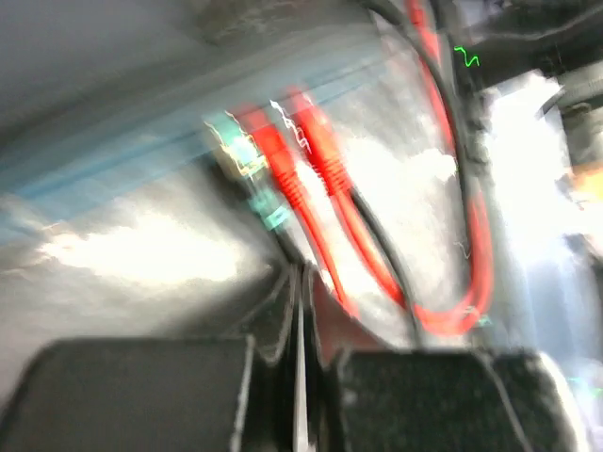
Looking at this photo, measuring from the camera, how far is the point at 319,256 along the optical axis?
0.152 m

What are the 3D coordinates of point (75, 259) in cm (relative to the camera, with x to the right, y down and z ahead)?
(-6.1, 0.8, 9.6)

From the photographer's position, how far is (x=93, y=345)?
0.112 feet

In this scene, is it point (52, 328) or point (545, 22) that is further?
point (545, 22)

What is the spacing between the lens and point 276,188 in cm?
13.0

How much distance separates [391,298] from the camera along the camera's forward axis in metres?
0.197

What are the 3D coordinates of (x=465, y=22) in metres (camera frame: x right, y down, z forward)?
(0.163, -0.210, 0.373)

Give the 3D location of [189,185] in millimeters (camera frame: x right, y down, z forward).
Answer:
(-38, -14, 121)

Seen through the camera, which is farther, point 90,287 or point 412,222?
point 412,222

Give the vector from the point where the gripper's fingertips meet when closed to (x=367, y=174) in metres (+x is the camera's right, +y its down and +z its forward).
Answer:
(0.035, -0.047, 0.052)

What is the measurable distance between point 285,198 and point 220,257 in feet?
0.101

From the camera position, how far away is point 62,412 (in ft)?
0.100

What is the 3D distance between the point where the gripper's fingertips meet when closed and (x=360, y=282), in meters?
0.041

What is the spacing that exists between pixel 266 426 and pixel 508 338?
1.145 feet

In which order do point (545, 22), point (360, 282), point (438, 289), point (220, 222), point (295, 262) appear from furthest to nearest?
point (545, 22) > point (438, 289) > point (360, 282) > point (295, 262) > point (220, 222)

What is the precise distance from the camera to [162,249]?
0.113 meters

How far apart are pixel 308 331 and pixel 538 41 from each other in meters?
0.362

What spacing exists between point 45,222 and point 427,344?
0.209 m

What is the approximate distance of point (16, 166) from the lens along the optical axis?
87 millimetres

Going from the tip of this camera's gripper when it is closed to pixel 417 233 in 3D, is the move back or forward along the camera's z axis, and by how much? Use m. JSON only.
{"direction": "forward", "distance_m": 0.090}

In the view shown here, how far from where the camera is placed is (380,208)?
0.679 ft

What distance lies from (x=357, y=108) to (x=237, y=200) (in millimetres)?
102

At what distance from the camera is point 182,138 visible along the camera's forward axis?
4.66 inches

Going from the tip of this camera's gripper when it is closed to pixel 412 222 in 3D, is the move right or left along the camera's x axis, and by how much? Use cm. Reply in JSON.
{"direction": "right", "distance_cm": 6.9}

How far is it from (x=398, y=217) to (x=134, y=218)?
0.509ft

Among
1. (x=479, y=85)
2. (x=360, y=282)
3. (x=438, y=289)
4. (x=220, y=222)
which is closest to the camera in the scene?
(x=220, y=222)

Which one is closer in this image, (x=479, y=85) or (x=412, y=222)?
(x=412, y=222)
